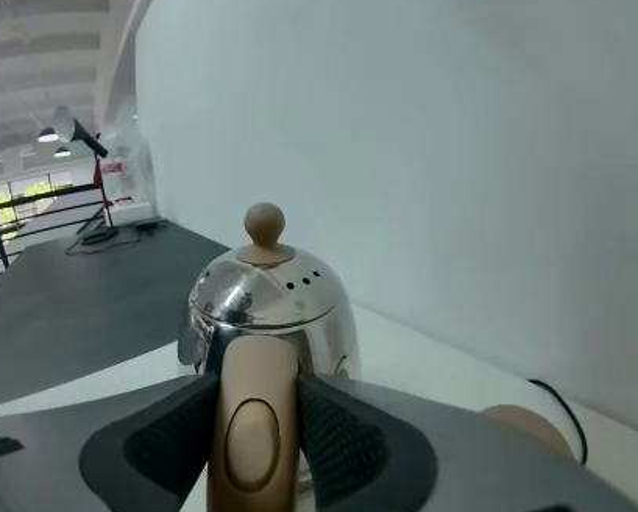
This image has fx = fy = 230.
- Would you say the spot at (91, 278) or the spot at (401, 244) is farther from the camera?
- The spot at (91, 278)
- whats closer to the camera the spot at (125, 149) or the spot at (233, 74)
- The spot at (233, 74)
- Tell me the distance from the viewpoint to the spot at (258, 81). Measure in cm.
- 46.4 centimetres
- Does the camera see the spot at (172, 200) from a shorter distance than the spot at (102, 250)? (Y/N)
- N
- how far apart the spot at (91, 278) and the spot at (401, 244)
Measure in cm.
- 74.2 centimetres
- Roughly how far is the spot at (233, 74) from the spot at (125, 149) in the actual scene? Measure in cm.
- 94.0 centimetres
